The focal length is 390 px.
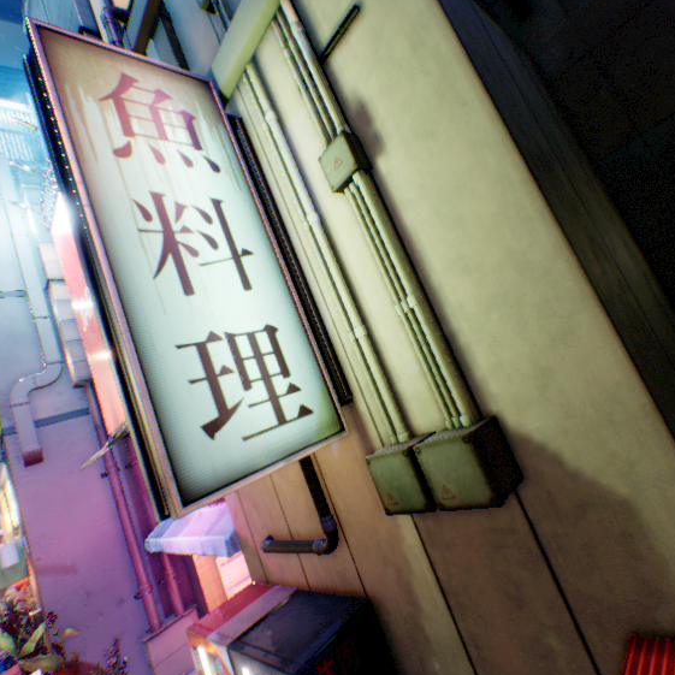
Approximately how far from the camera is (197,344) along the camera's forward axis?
248 cm

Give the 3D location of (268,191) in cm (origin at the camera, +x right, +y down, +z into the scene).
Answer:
(-64, -137, 360)

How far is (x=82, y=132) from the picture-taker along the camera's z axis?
2.53m

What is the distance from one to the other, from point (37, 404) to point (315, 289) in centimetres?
796

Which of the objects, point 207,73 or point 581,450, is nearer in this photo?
point 581,450

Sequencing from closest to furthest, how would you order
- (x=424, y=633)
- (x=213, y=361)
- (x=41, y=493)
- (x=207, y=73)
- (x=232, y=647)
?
(x=213, y=361) → (x=424, y=633) → (x=232, y=647) → (x=207, y=73) → (x=41, y=493)

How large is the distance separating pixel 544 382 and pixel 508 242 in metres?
0.83

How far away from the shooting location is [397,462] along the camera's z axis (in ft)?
8.50

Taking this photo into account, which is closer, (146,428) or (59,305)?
(146,428)

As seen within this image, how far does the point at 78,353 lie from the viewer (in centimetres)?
856

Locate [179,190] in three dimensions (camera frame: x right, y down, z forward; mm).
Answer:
(-1167, -1090, 2846)

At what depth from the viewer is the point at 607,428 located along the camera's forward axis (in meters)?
2.03

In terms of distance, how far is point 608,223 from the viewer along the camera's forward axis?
10.6 feet

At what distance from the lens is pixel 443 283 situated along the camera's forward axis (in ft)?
8.37

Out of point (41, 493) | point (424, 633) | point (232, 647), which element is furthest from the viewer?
point (41, 493)

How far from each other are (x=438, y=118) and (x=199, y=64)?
3170 millimetres

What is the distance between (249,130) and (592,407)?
364 cm

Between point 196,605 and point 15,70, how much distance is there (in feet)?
82.3

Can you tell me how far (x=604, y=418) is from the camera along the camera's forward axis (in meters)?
2.03

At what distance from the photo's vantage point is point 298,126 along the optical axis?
3.24m

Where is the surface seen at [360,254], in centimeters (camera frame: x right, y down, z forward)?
(18, -65, 300)

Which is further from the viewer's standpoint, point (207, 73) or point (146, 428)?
point (207, 73)

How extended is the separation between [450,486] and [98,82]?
3663 mm
